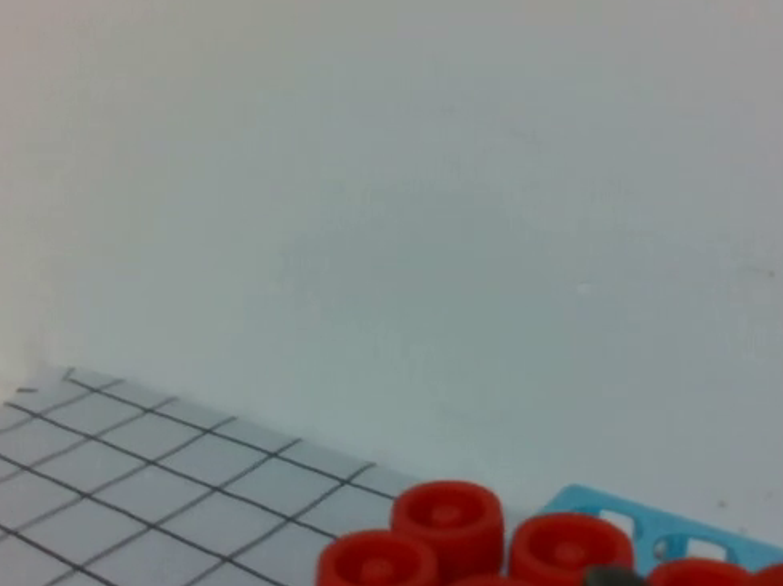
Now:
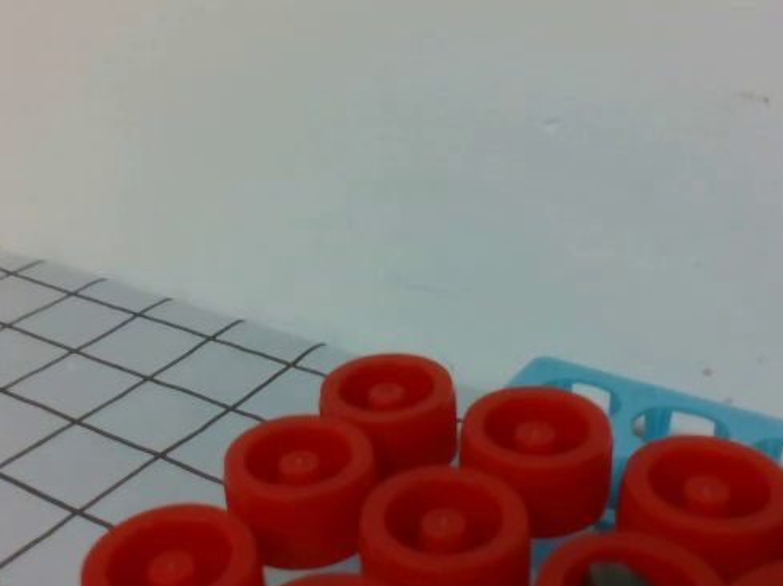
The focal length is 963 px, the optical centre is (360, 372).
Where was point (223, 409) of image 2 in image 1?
[283, 519]
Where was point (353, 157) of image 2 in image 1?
[410, 302]
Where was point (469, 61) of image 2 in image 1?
[515, 229]
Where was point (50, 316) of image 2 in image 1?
[130, 430]
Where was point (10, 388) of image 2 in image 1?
[94, 494]
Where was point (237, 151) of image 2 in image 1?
[308, 292]
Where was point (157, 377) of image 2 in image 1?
[225, 488]
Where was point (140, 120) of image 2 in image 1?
[223, 263]
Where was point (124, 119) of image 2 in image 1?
[209, 261]
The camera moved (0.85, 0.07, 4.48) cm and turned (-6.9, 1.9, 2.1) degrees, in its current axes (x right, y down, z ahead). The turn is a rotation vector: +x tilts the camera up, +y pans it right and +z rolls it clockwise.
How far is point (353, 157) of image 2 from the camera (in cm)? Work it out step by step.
Same point in image 1: (410, 302)
Lens distortion: small
With the camera's turn undone = (410, 302) rotated by (6.9, -1.9, -2.1) degrees = (374, 183)
Parallax in y = 183 − 157 = 26 px
Pixels from centre = 183 − 372 = -189 px
Depth = (focal length × move down − pixels from centre × move ahead) / parallax = (963 × 0.07 − (-189) × 4.48) / 26 = (67.41 − (-846.72)) / 26 = 914.13 / 26 = 35.2 cm
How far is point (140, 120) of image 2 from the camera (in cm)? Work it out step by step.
Same point in image 1: (223, 263)
Lens distortion: small
With the camera's turn undone = (223, 263) rotated by (6.9, -1.9, -2.1) degrees = (181, 148)
Parallax in x = 181 − 140 = 41 px
Pixels from centre = 181 − 360 = -179 px
Depth = (focal length × move right − pixels from centre × move ahead) / parallax = (963 × 0.85 − (-179) × 4.48) / 41 = (818.55 − (-801.92)) / 41 = 1620.47 / 41 = 39.5 cm
